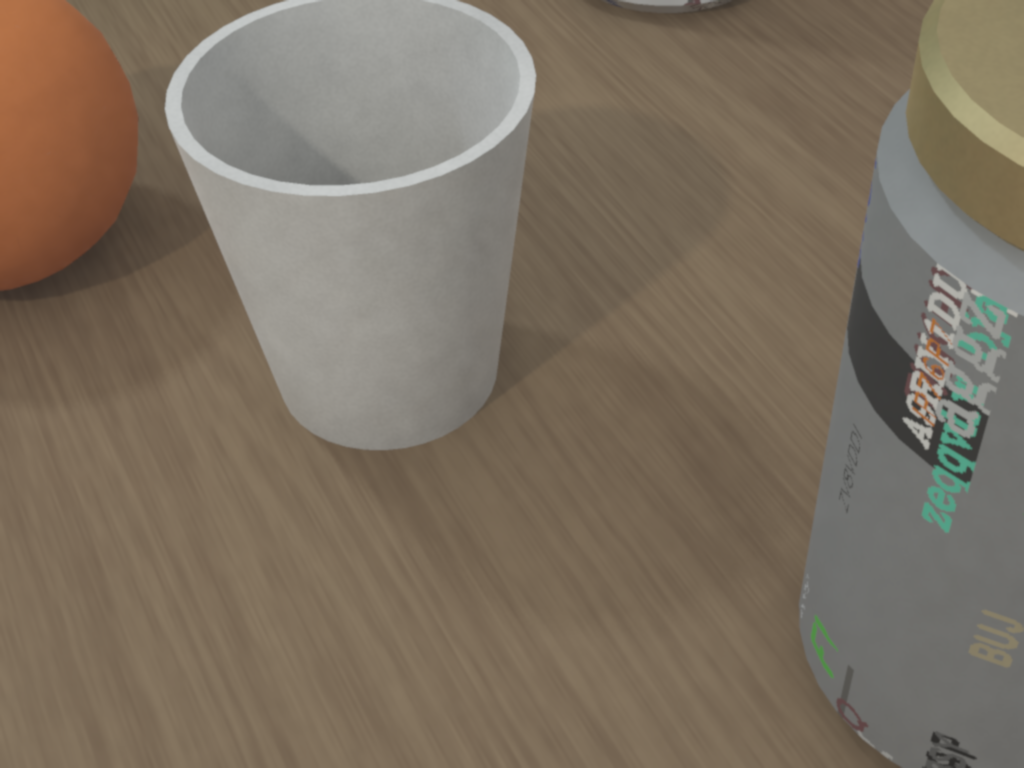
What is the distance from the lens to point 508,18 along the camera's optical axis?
17.53 inches

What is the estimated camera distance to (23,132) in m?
0.318

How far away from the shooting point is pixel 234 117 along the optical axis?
0.303 m

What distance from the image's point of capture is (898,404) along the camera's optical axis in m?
0.207

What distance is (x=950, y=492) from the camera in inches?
8.12

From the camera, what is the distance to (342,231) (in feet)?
0.865

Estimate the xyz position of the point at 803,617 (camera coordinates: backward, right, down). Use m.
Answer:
(-0.270, 0.054, 0.043)

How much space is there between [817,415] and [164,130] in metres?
0.203

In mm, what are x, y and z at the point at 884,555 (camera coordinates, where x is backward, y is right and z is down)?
(-226, 58, 27)

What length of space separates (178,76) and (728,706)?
0.528 ft

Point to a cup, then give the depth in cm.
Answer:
[365,260], 27.0 cm

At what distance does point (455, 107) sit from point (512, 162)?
43 mm

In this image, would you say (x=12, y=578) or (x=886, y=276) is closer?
(x=886, y=276)

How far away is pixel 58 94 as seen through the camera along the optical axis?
32.3 cm

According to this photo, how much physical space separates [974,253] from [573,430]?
146mm

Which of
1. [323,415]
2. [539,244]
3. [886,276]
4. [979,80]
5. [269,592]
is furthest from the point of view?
[539,244]

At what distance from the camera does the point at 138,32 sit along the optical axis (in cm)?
44.7

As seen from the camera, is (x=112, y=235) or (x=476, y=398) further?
(x=112, y=235)
